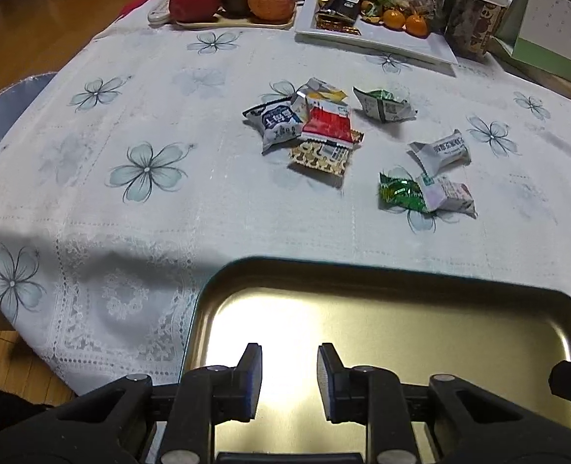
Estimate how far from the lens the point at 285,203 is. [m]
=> Approximately 0.311 meters.
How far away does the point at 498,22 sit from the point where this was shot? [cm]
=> Depth: 51.2 centimeters.
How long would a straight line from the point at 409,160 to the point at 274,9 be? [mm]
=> Approximately 341 millimeters.
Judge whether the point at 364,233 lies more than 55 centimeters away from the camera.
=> Nope.
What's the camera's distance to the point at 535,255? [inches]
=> Close to 11.8 inches.
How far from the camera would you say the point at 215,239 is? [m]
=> Somewhere near 0.285 meters.
